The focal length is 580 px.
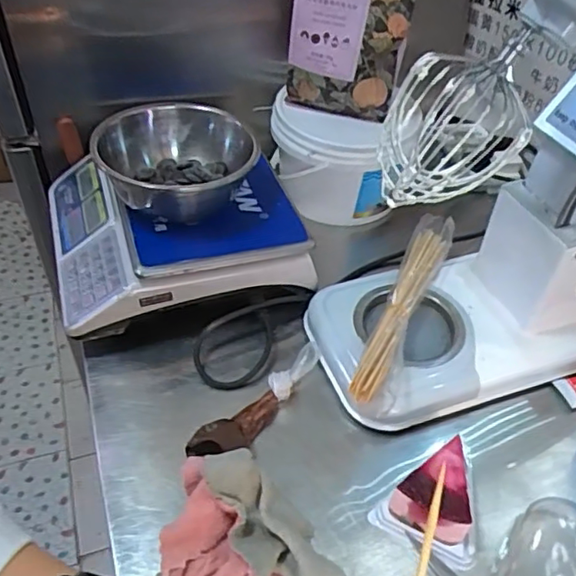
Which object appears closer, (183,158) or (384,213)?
(183,158)

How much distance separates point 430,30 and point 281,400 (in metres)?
0.732

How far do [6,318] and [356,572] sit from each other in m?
1.494

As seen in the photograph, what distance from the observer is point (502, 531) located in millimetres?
624

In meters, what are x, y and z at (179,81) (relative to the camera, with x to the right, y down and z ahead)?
(-0.208, -0.397, 1.125)

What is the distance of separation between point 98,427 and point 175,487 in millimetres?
120

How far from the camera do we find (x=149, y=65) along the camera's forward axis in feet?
3.636

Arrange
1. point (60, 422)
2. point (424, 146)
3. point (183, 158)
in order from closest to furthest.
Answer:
point (424, 146) → point (183, 158) → point (60, 422)

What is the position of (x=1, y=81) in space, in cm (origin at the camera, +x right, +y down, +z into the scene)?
(-41.3, -29.8, 84.3)

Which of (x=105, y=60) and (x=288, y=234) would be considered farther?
(x=105, y=60)

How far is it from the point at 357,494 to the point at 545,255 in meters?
0.356

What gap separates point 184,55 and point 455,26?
1.618 feet

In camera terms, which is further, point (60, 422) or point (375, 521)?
point (60, 422)

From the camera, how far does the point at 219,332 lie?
769 millimetres

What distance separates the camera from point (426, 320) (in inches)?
30.23

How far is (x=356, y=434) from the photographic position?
689 millimetres

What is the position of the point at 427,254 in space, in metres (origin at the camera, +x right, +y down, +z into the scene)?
(0.186, -0.044, 0.780)

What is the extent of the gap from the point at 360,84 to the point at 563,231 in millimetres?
357

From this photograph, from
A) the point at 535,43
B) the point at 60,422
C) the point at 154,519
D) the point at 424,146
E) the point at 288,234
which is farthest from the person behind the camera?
the point at 60,422

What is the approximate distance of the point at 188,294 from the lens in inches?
28.99

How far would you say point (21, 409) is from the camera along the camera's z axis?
1.538 metres

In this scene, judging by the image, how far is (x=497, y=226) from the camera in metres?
0.756

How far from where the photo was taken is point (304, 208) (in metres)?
0.944
